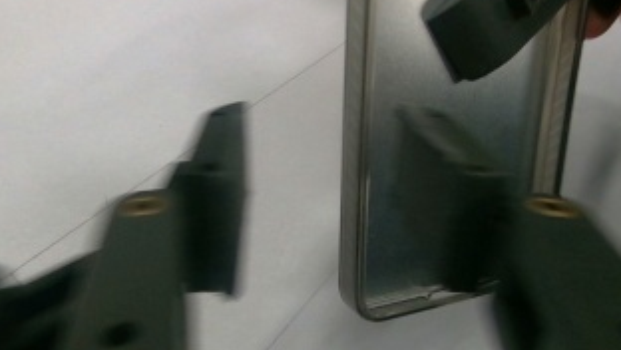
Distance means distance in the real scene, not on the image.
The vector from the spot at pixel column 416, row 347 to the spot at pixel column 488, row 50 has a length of 12 centimeters.
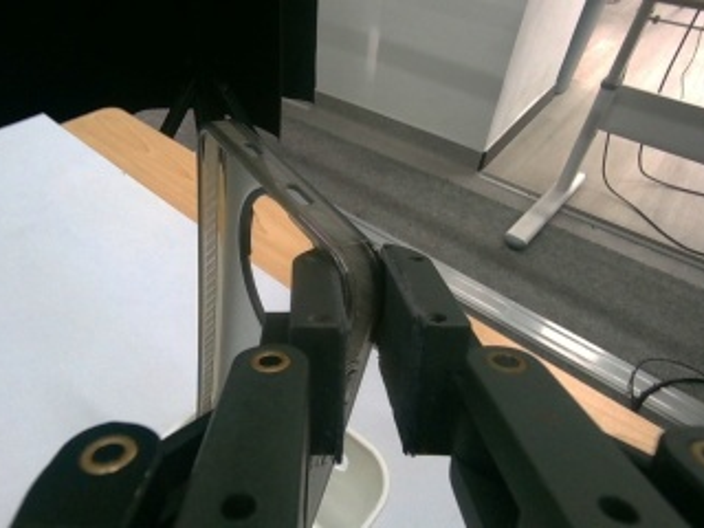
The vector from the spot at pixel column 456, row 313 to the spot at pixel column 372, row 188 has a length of 157 centimeters.
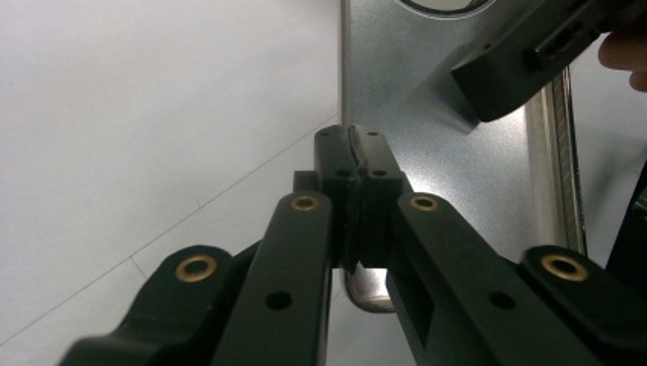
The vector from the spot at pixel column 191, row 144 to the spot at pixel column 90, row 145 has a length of 6 centimeters.
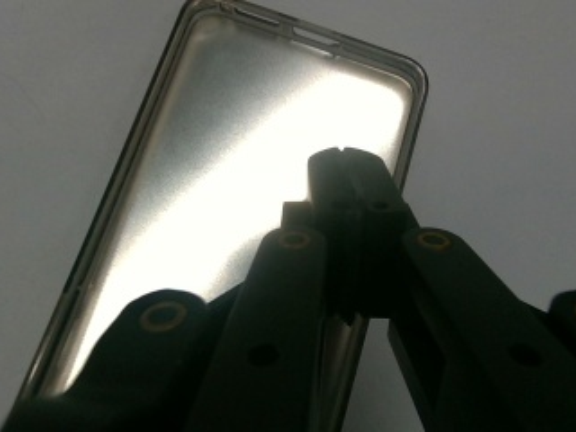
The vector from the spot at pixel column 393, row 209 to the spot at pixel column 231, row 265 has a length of 5 centimeters.
